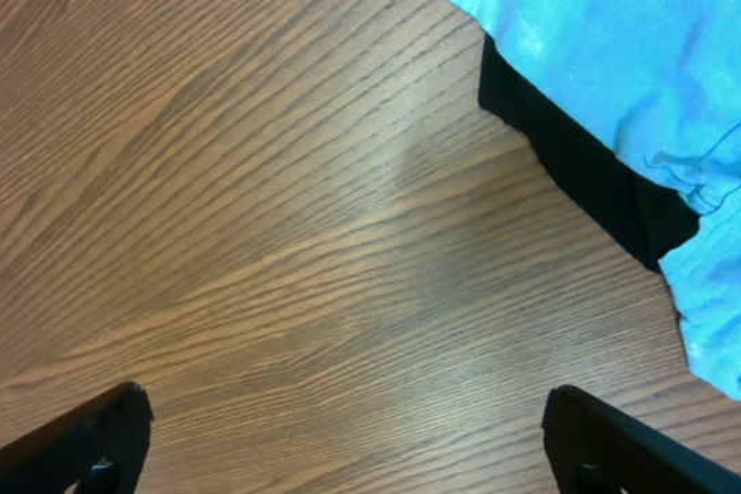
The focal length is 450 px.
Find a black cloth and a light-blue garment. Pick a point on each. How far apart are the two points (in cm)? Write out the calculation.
Black cloth: at (641, 212), depth ~ 22.2 cm
Light-blue garment: at (662, 70), depth ~ 19.8 cm
Offset in the image plane ~ 6.2 cm
Depth offset = 22.2 - 19.8 = 2.4 cm
Straight-line distance = sqrt(offset in the image plane**2 + depth offset**2) = sqrt(6.2**2 + 2.4**2) = 6.6 cm
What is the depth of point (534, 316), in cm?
26.4
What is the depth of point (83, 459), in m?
0.07
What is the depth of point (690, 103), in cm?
20.0
